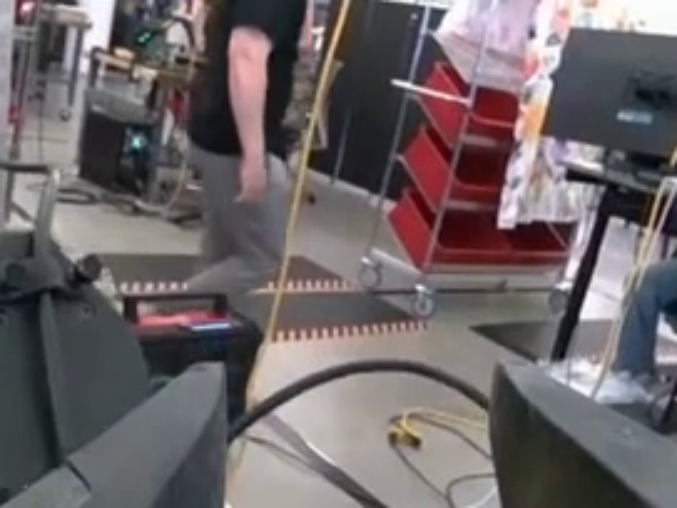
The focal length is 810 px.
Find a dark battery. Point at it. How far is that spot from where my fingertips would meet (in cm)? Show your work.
Where the fingertips would meet: pixel (356, 399), depth ≈ 10.9 cm
Dark battery: pixel (192, 329), depth ≈ 210.9 cm
Forward = object depth - fingertip depth = 210.9 - 10.9 = 200.0 cm
Right of the fingertips ≈ -23.3 cm
Down from the fingertips ≈ 15.8 cm
Total distance = sqrt(forward^2 + right^2 + down^2) = sqrt(200.0^2 + (-23.3)^2 + 15.8^2) = 202.0 cm
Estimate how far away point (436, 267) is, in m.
4.15
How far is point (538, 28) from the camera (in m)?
3.97
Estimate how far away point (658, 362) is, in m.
3.28
